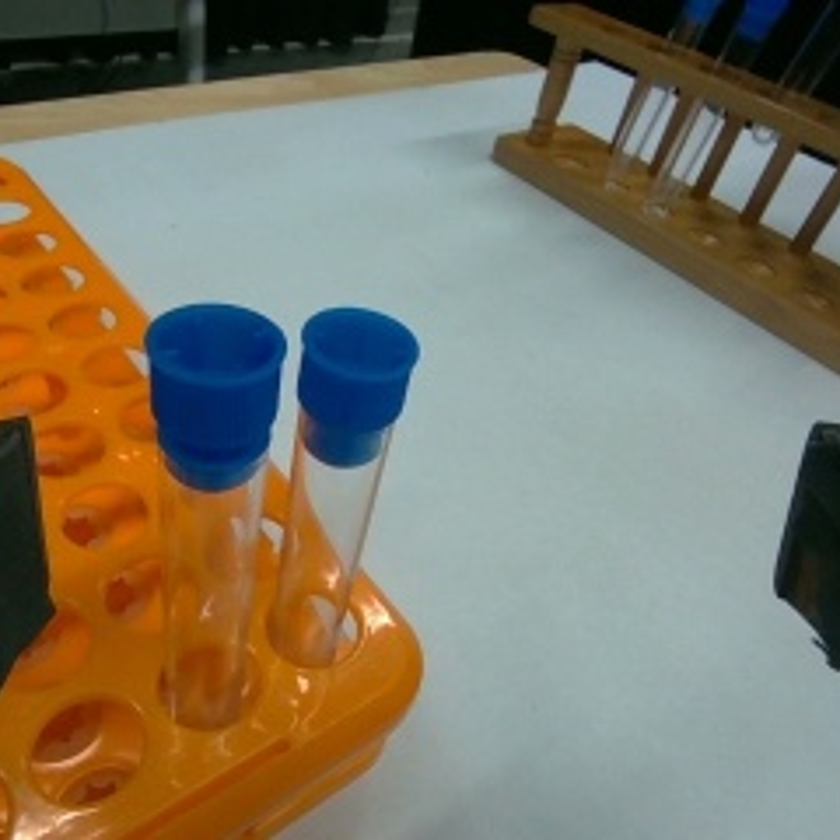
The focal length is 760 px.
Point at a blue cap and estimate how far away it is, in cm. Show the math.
Position in the image: (211, 341)
Endpoints: (215, 306), (215, 491)
Apparent size = 491 - 306 = 185 px
Actual size: about 2.3 cm
Depth = focal length * actual size / apparent size = 760 * 2.3 / 185 = 9.4 cm
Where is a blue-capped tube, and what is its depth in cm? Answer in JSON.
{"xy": [362, 351], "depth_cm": 10.8}
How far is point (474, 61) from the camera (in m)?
0.66
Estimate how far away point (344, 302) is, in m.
0.32
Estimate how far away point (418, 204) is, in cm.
39.8
